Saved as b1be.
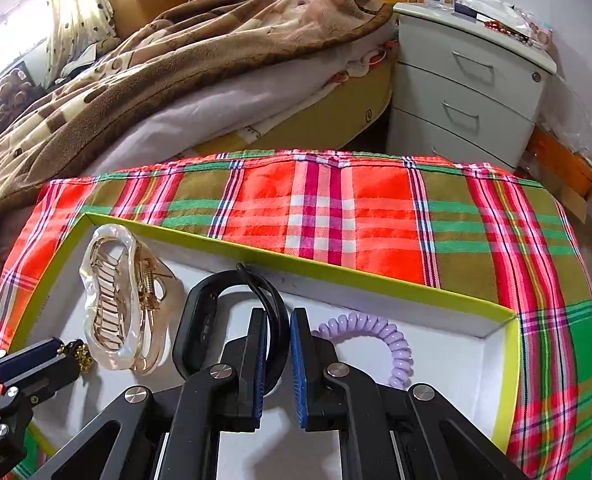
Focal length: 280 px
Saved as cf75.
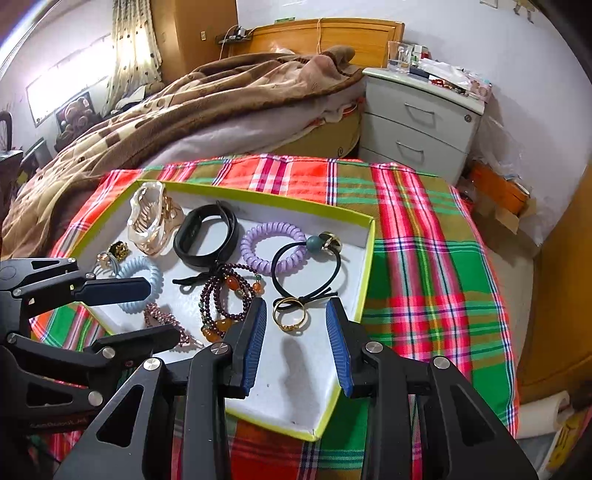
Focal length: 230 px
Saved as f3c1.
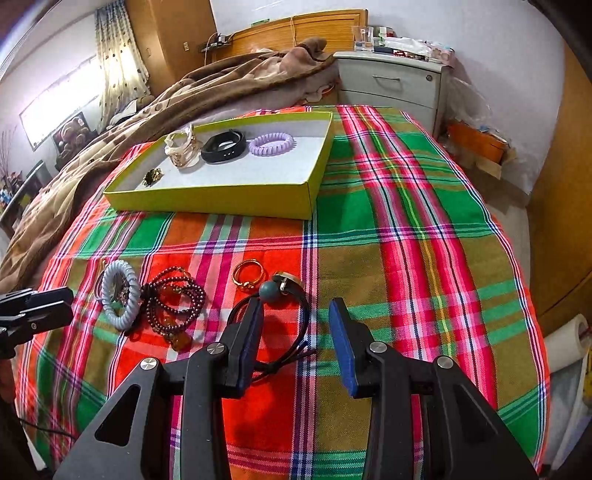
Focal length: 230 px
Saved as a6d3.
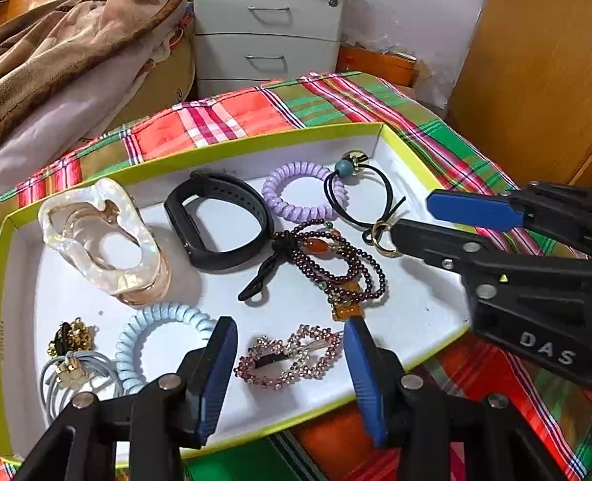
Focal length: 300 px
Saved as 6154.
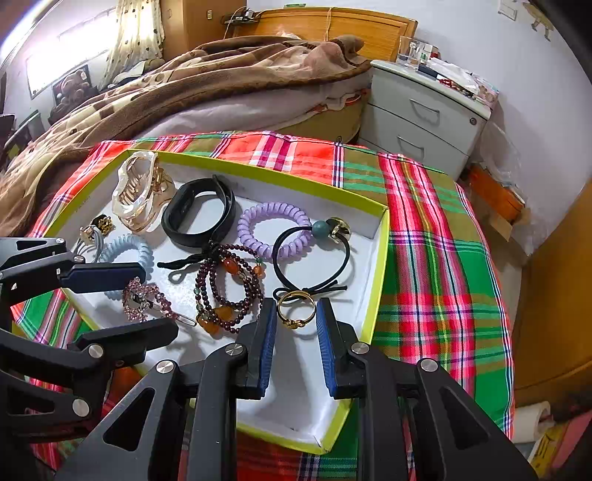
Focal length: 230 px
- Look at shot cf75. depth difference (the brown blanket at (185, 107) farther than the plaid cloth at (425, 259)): 267 millimeters
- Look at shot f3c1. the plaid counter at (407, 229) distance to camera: 152 millimeters
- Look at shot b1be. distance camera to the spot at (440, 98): 556 millimeters
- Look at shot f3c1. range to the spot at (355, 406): 91 millimeters
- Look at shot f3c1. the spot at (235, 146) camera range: 239 millimeters
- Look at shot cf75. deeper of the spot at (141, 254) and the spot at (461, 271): the spot at (141, 254)
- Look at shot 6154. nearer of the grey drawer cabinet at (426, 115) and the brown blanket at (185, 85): the brown blanket
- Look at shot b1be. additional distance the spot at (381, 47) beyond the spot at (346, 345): 464 millimeters
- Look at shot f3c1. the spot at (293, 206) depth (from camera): 160 millimeters
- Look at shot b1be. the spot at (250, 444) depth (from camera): 102 millimeters
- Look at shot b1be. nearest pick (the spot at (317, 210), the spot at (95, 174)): the spot at (317, 210)
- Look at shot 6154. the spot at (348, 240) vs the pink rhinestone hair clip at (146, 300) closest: the pink rhinestone hair clip at (146, 300)
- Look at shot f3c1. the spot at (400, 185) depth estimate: 180 millimeters
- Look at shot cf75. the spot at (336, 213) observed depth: 170 millimeters
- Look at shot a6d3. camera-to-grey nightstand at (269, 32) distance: 633 millimeters
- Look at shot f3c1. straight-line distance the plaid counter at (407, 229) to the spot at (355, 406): 123 millimeters
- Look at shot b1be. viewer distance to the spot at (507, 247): 149 millimeters
